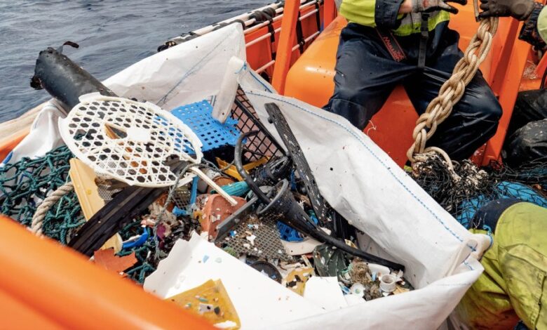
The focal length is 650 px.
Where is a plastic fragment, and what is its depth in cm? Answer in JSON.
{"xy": [113, 260], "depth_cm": 199.9}
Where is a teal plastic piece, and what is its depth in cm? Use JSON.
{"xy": [235, 189], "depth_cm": 228.9}
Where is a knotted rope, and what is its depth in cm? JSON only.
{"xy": [451, 93], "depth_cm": 267.4}
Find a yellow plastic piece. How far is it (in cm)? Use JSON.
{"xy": [90, 196], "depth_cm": 206.8}
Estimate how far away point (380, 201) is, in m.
2.06
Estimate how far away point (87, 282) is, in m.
1.35
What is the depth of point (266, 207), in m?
2.11
